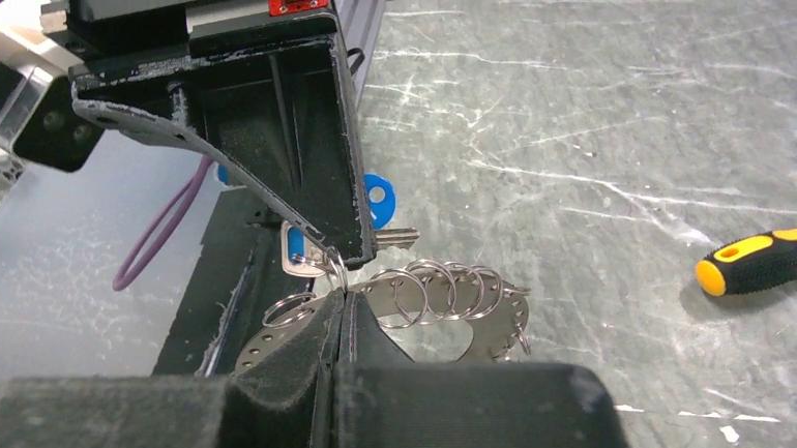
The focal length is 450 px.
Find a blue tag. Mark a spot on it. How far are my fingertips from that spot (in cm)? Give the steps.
Where the fingertips would meet: pixel (348, 302), depth ≈ 14.9 cm
Blue tag: pixel (375, 181), depth ≈ 17.3 cm
Ahead = object depth - fingertip depth = 17.3 - 14.9 = 2.4 cm
Right of the fingertips ≈ 0.9 cm
Down from the fingertips ≈ -4.4 cm
Straight-line distance = sqrt(ahead^2 + right^2 + down^2) = sqrt(2.4^2 + 0.9^2 + (-4.4)^2) = 5.1 cm
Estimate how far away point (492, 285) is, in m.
0.19
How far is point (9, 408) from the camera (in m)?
0.03
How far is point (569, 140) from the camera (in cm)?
36.0
